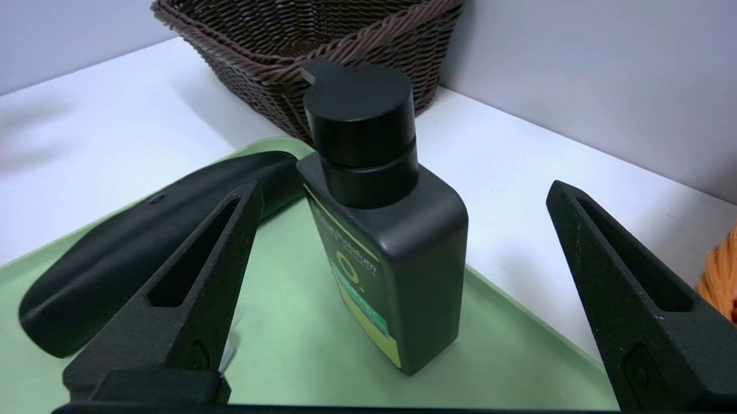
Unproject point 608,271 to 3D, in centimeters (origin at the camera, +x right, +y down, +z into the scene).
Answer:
(5.9, 1.5, 9.2)

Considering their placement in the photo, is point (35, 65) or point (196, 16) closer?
point (196, 16)

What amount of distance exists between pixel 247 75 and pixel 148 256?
0.443 ft

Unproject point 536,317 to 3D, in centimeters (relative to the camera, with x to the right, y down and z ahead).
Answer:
(8.6, 5.5, 19.5)

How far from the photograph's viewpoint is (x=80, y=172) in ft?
1.152

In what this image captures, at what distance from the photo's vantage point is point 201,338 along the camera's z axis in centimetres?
8.1

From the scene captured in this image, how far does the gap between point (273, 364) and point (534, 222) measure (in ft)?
0.630

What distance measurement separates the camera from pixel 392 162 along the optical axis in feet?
0.359

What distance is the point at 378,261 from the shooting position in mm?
118

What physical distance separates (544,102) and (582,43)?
0.058 metres

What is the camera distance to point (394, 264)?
4.44 inches

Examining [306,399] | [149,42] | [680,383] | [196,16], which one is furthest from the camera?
[149,42]

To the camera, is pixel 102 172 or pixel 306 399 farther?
pixel 102 172

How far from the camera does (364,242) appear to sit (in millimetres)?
119

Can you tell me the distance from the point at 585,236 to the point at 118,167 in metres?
0.393

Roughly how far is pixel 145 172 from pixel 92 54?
1.220ft

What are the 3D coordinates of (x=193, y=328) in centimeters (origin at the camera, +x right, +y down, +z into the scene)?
(-3.7, 2.4, 7.8)

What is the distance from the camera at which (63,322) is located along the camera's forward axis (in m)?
0.196

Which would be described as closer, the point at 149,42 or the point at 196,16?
the point at 196,16

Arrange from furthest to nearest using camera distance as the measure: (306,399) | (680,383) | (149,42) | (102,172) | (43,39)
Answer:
(149,42) > (43,39) > (102,172) > (306,399) > (680,383)

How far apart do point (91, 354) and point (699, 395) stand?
108 millimetres

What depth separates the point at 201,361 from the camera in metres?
0.081

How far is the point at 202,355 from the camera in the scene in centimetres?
8.1
